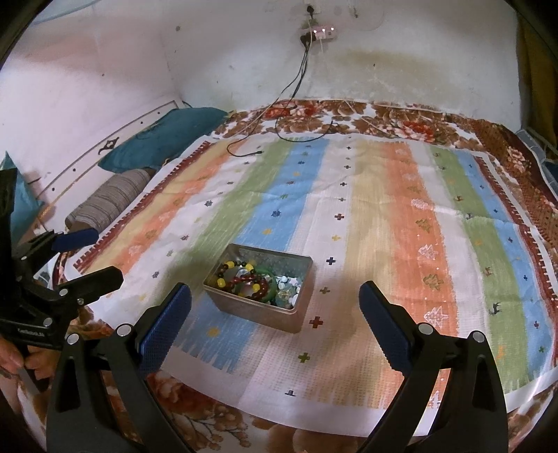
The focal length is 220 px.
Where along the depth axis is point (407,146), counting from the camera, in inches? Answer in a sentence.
From the lens, point (407,146) is about 24.3 in away.
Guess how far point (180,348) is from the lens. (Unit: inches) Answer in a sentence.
Measured from the camera, point (180,348) is 10.1 in away.
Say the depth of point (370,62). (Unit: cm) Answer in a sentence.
Point (370,62) lies at roughly 69.1 cm from the camera.
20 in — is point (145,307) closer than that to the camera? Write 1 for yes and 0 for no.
1
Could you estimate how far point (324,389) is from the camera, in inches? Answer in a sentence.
In this image, the depth of point (324,389) is roughly 7.8 in.
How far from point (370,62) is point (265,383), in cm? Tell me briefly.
Straight-line distance, point (265,383) to point (370,62): 114.5 cm.
